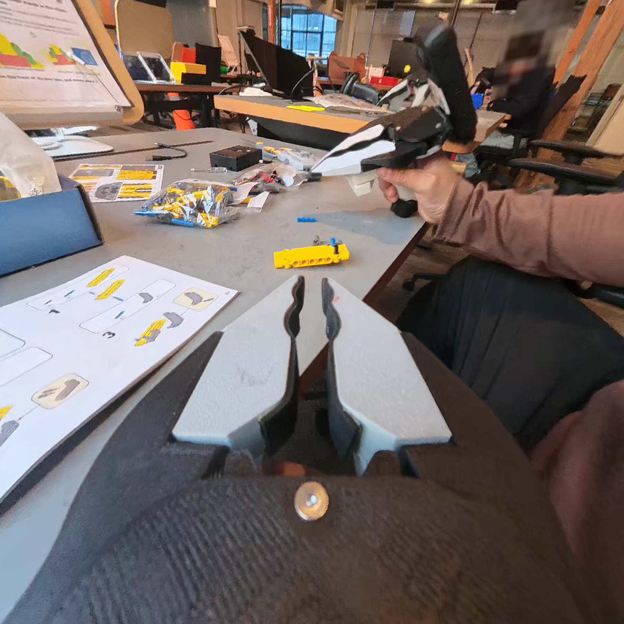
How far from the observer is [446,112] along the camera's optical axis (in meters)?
0.30

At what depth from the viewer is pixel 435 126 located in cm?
30.1

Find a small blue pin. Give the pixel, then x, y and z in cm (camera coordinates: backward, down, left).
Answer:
(307, 219), at (-36.4, -12.2, 0.6)

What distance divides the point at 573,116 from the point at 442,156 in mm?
3716

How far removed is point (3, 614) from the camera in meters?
0.10

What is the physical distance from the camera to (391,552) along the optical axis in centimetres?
4.5

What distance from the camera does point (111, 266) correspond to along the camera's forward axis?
0.818 ft

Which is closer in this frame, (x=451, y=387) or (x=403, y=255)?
(x=451, y=387)

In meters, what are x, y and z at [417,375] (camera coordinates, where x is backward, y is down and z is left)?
(-0.079, 0.018, -0.030)

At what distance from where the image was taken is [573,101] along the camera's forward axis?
2.54 m

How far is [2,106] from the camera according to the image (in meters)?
0.38

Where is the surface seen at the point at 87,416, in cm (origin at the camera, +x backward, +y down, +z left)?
(-14.0, 5.1, 11.0)

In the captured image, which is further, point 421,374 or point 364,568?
point 421,374

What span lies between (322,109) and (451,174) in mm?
560

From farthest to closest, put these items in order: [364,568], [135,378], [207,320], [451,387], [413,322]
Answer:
[413,322], [207,320], [135,378], [451,387], [364,568]

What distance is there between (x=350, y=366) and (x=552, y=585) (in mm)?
53

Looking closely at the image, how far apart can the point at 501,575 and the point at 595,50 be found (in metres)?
4.09

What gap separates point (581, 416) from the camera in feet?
0.72

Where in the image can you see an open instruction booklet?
(89, 333)
